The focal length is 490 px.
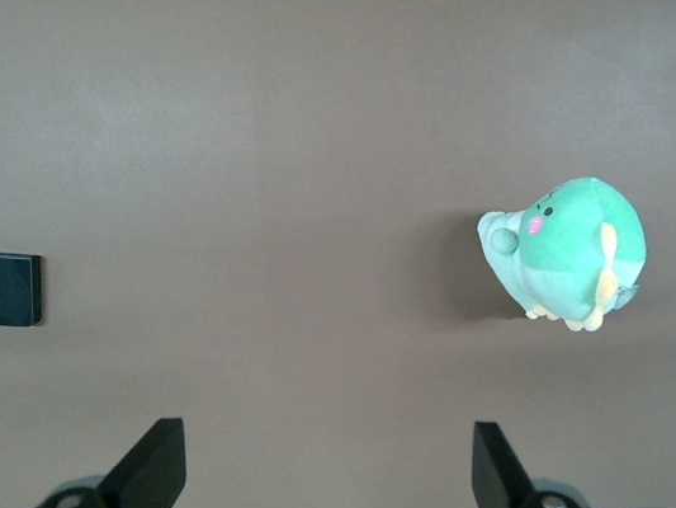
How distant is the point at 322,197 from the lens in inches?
22.44

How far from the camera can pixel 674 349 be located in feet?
1.890

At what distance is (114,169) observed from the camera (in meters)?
0.576

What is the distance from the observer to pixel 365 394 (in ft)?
1.965

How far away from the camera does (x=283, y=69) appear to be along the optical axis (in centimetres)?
55.3

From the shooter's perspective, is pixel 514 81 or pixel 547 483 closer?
pixel 514 81

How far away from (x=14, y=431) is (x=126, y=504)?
634 millimetres

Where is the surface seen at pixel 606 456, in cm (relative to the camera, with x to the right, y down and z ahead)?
(34.0, 25.6, 59.7)

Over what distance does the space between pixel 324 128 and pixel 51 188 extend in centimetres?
32.3

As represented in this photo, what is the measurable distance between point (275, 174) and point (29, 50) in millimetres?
304

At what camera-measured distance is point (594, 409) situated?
0.590m

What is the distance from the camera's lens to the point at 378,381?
0.596 meters

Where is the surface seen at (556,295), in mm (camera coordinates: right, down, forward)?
(190, 36, 416)

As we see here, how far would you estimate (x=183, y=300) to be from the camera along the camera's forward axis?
1.945 feet

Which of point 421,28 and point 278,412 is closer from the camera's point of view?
point 421,28

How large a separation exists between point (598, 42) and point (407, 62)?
0.217 meters

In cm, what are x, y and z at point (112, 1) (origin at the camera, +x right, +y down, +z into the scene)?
(-24.8, -27.8, 55.2)

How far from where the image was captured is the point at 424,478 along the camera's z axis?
611 mm

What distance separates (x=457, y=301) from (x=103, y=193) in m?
0.432

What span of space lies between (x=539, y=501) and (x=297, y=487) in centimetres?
57.6
